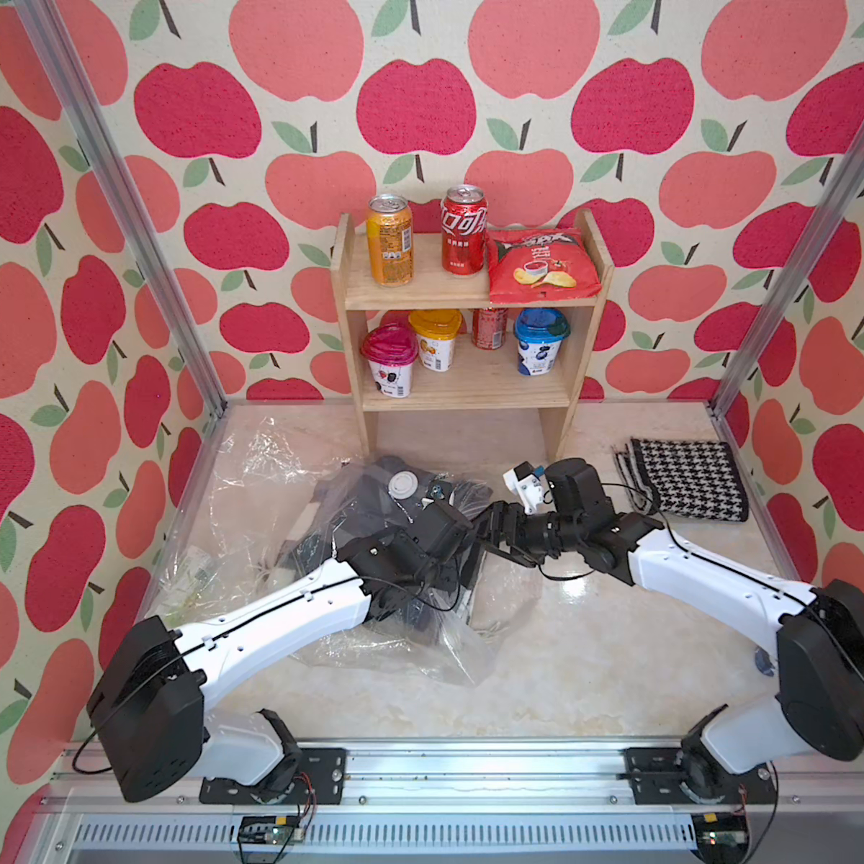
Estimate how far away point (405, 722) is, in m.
0.804
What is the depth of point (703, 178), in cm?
89.1
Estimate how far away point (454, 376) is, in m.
0.994
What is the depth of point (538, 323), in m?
0.923
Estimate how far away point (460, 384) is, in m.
0.977
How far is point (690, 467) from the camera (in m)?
1.062
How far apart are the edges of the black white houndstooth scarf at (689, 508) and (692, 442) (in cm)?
16.0
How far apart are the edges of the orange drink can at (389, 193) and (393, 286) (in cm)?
12.3
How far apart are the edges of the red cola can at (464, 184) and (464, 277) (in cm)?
12.6
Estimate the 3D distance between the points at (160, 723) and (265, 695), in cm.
46.6
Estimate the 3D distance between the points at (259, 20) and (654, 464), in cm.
98.6
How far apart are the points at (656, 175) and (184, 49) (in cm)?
75.8
